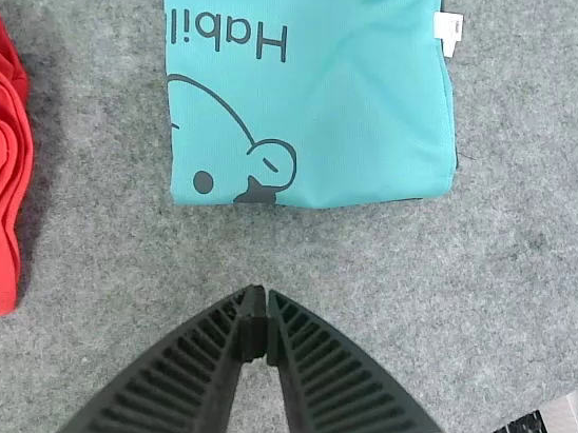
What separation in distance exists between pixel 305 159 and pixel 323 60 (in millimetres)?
58

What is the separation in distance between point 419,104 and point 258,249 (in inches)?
4.62

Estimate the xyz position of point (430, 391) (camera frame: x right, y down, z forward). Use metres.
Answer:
(0.087, 0.108, 0.290)

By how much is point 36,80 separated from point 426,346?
0.882 feet

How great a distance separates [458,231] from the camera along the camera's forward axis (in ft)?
0.981

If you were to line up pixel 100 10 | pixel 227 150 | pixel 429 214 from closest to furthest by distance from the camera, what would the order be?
1. pixel 227 150
2. pixel 100 10
3. pixel 429 214

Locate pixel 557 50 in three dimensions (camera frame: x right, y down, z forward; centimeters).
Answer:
(17.9, -11.1, 31.7)

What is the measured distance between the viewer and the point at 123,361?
0.846 feet

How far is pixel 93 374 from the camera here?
0.835 feet

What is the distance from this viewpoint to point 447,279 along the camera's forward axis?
29.6 centimetres

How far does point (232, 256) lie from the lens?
0.271 m

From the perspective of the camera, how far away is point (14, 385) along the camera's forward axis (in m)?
0.248

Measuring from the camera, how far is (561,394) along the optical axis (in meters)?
0.306

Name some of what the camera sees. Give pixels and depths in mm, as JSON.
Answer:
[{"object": "teal shirt", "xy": [304, 87], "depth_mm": 251}]

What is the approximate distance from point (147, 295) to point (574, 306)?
0.272m

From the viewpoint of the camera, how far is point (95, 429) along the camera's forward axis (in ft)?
0.259

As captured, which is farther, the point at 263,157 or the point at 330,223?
the point at 330,223

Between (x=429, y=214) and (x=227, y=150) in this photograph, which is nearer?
(x=227, y=150)
